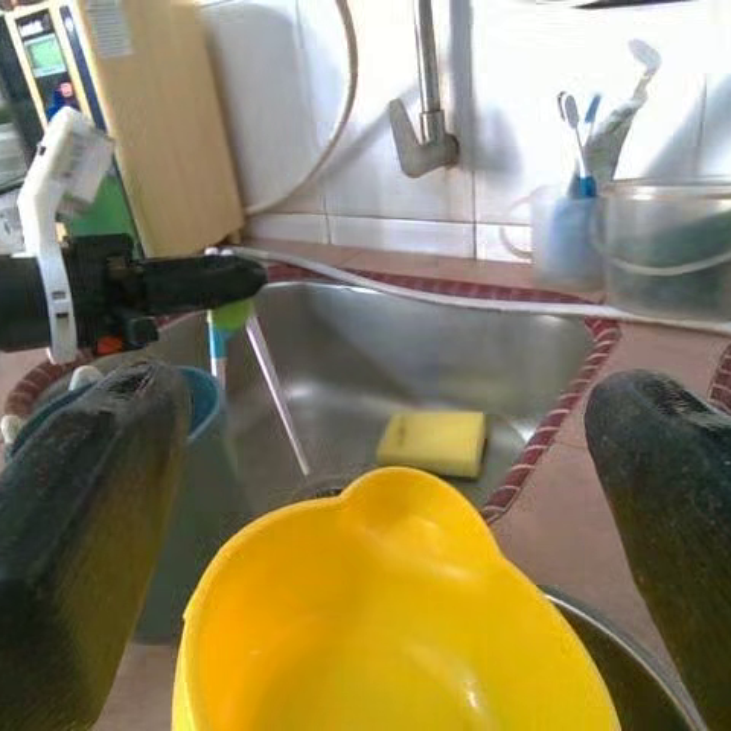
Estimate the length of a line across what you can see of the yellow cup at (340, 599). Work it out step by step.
Actual size: about 10.1 cm
Endpoints: (191, 599), (547, 599)
Apparent size = 547 - 191 = 356 px
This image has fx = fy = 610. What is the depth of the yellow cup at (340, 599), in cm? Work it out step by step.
Distance from the camera = focal length * actual size / apparent size = 610 * 10.1 / 356 = 17.3 cm
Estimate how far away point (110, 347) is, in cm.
29.8
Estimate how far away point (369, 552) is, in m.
0.195
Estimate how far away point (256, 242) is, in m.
0.788
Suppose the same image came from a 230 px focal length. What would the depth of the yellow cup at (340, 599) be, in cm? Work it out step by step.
Distance from the camera = focal length * actual size / apparent size = 230 * 10.1 / 356 = 6.5 cm
